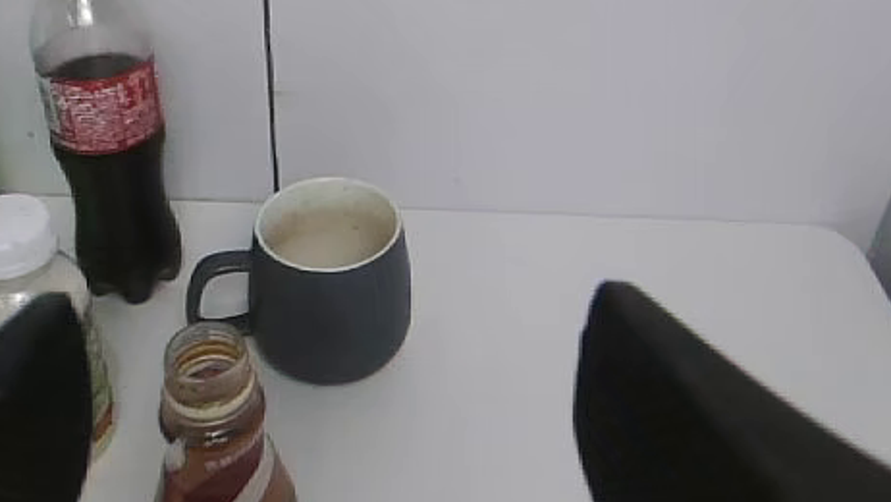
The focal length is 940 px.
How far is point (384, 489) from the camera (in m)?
0.448
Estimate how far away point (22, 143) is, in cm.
62.2
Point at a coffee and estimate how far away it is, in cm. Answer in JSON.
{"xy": [228, 501], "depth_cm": 33.0}
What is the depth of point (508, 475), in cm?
45.4
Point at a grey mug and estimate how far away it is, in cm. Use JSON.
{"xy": [324, 278], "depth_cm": 45.1}
